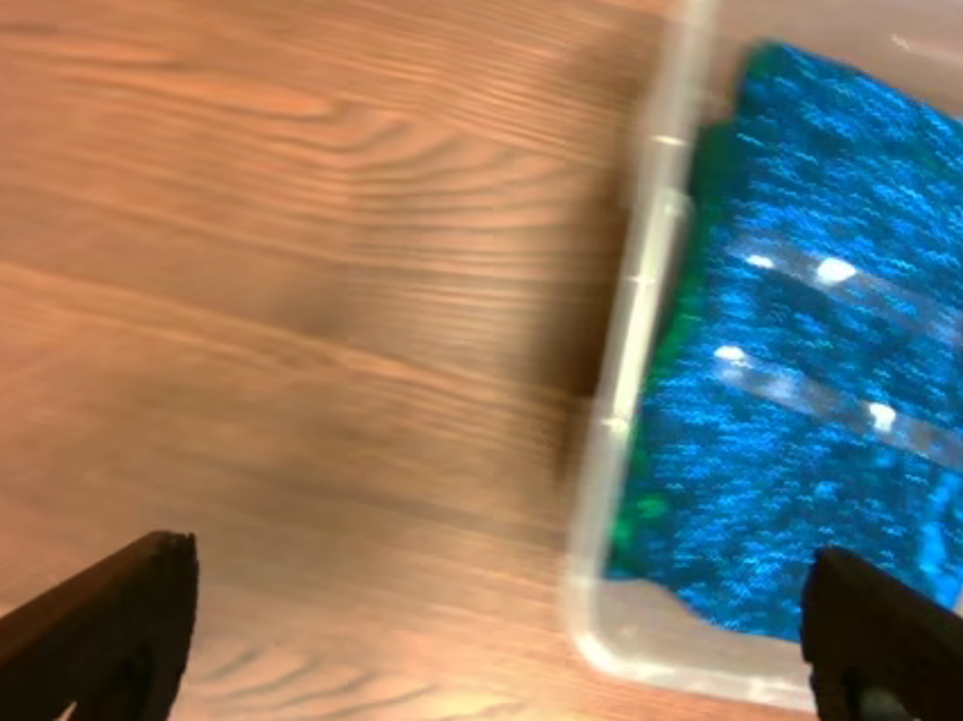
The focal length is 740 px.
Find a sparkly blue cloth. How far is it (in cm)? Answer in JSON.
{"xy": [882, 313], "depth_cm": 27.2}
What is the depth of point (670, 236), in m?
0.264
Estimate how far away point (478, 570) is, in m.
0.383
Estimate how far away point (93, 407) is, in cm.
37.2
